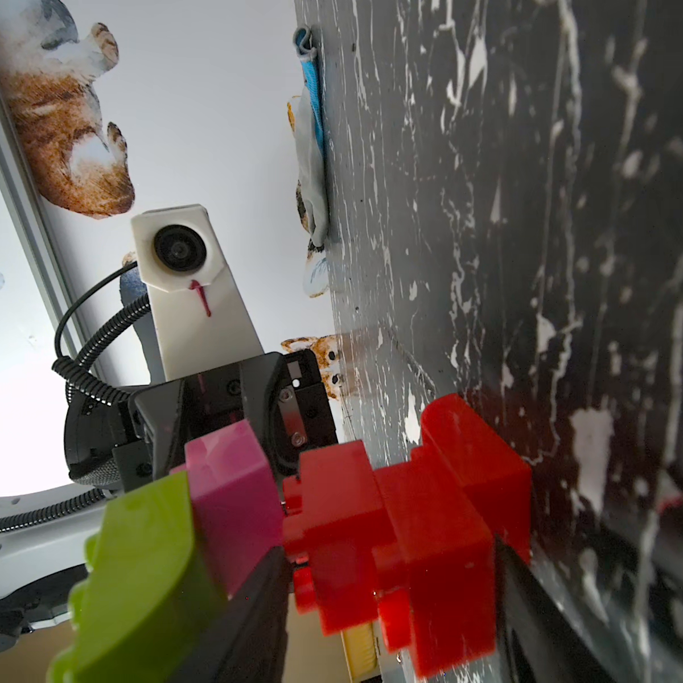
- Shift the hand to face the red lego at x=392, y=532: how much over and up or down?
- left by 0.001 metres and up by 0.014 metres
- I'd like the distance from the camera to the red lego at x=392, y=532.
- 0.087 metres
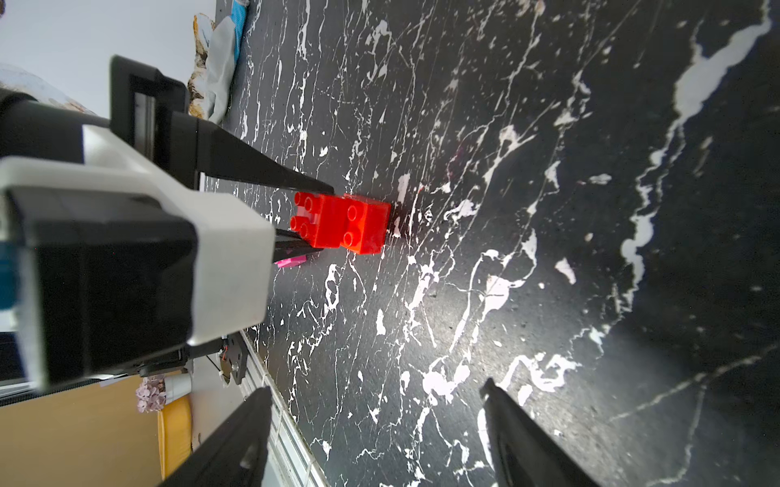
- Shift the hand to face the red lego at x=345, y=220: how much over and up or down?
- left by 0.023 metres and up by 0.024 metres
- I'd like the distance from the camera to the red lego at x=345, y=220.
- 0.174 metres
